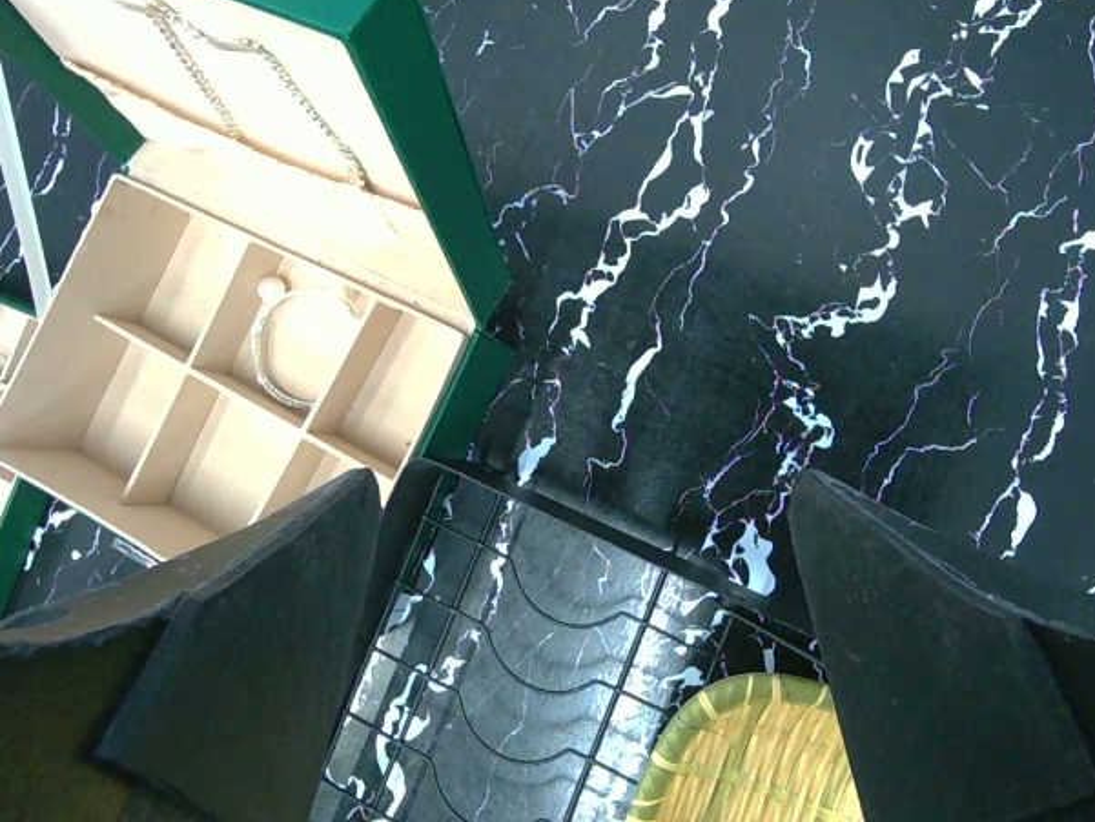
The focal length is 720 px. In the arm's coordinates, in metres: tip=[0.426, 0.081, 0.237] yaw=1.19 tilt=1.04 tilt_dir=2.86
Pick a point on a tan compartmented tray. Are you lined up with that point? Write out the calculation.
Tan compartmented tray: at (139, 416)
Going straight down, the gripper lands at: (660, 499)
Error right in the image ≈ -0.309 m
Error up in the image ≈ 0.051 m
Image right, in the arm's axes = (cos(yaw), sin(yaw)) = (cos(1.19), sin(1.19)) = (0.372, 0.928)
Image up, in the arm's axes = (-sin(yaw), cos(yaw)) = (-0.928, 0.372)
Move = error right · image right + error up · image up = -0.309 · (0.372, 0.928) + 0.051 · (-0.928, 0.372) = (-0.162, -0.268) m
Goal = tip + move = (0.426, 0.081) + (-0.162, -0.268) = (0.264, -0.187) m
Distance to move = √((-0.162)² + (-0.268)²) = 0.313 m
Lined up (within 0.02 m)? 0.313 ≥ 0.02, so no
